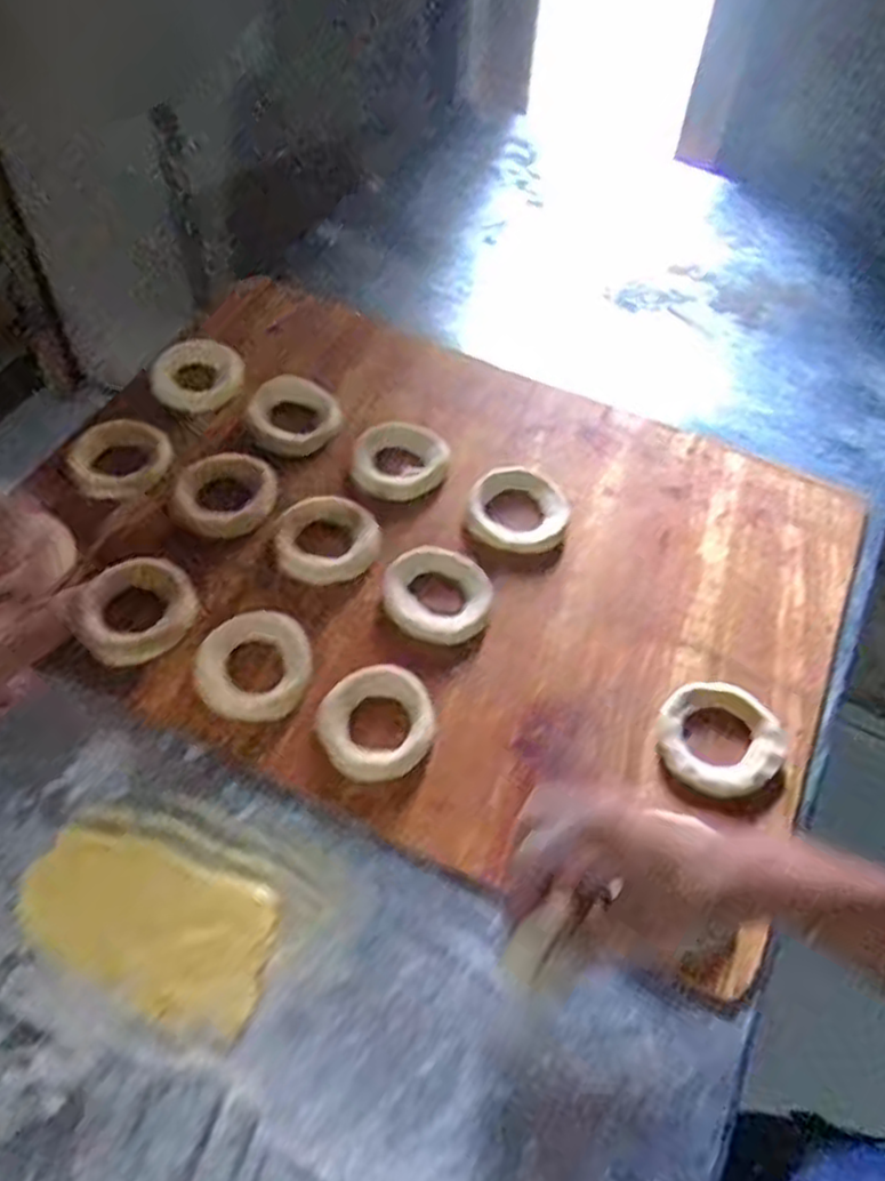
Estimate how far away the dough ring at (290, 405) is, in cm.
73.4
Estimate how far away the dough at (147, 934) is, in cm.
48.7
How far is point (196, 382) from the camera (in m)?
0.742
